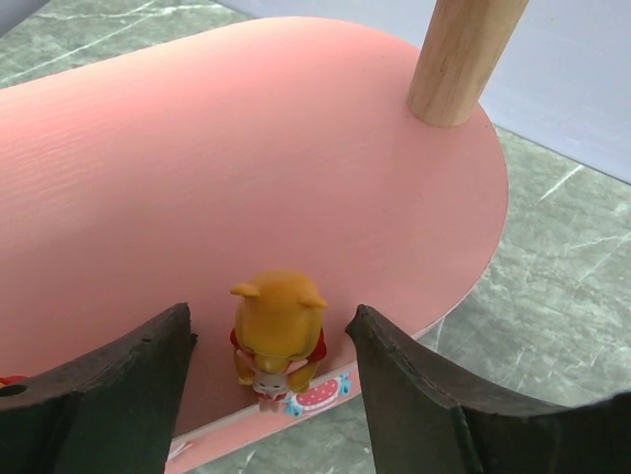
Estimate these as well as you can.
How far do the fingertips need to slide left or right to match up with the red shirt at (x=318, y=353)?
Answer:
Right: 0.6 inches
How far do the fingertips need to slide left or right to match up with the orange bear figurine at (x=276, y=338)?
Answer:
Right: 0.1 inches
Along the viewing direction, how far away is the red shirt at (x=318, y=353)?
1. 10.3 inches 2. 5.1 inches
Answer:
2. 5.1 inches
